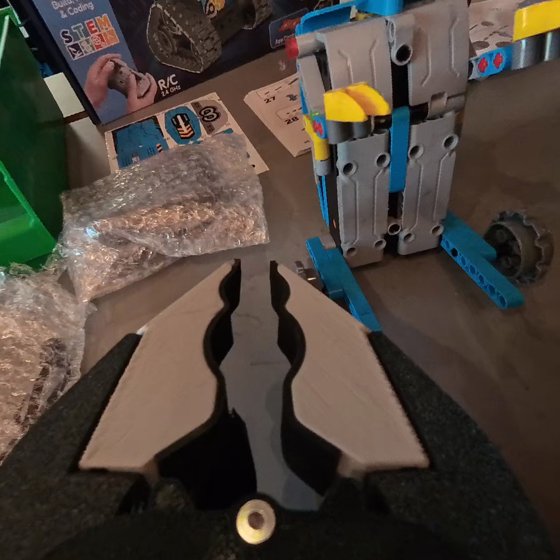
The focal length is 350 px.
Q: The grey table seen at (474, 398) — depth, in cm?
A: 16.5 centimeters.
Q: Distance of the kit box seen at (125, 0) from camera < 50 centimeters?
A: Yes.
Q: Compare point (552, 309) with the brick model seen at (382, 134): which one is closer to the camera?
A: The brick model seen at (382, 134).
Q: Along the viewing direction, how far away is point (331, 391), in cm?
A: 7.7 centimeters.
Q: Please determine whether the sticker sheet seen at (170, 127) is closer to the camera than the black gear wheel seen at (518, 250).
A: No.
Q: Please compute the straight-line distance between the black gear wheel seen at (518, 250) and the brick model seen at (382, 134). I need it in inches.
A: 3.6 inches.
